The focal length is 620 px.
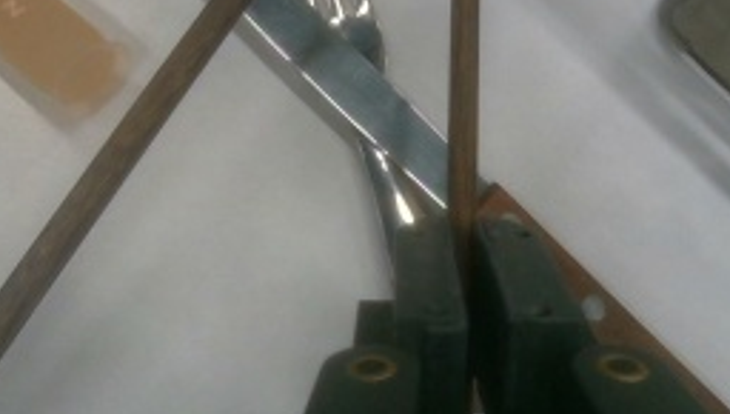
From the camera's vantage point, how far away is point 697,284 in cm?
15.6

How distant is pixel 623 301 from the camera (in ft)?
0.50

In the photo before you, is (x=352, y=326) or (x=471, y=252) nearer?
(x=471, y=252)

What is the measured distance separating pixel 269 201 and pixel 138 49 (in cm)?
4.7

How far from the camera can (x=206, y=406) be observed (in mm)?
138

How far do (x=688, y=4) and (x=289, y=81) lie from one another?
0.10 meters

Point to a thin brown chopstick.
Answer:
(463, 52)

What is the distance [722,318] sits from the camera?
155mm

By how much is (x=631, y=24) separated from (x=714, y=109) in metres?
0.03

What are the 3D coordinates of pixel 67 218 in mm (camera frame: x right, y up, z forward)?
(-65, -3, 140)

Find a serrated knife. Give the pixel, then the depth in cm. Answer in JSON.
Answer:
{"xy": [303, 38], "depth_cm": 15.2}

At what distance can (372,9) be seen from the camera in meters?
0.16

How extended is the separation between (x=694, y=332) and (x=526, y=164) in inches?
2.43

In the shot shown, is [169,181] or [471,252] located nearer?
[471,252]

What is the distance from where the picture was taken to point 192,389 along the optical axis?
0.14 m

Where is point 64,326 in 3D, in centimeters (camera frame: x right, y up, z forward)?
(-6.5, -2.6, 13.8)

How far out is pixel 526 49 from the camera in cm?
16.3

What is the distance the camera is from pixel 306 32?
0.15 meters
